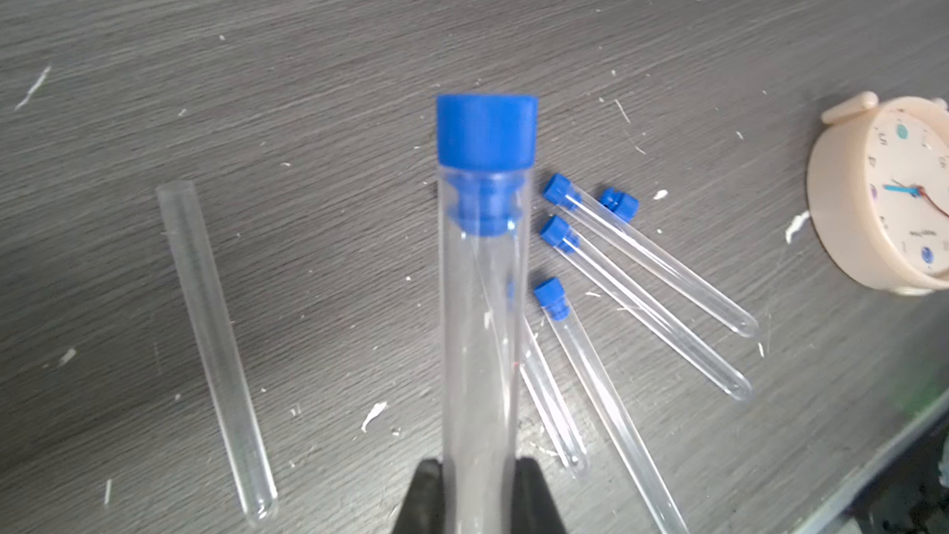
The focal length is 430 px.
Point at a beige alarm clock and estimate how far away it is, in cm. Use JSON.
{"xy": [908, 198], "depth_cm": 29.0}
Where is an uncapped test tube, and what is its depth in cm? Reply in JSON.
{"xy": [217, 352], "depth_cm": 19.9}
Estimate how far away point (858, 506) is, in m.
0.275
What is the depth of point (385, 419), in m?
0.214
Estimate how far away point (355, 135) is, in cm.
23.2
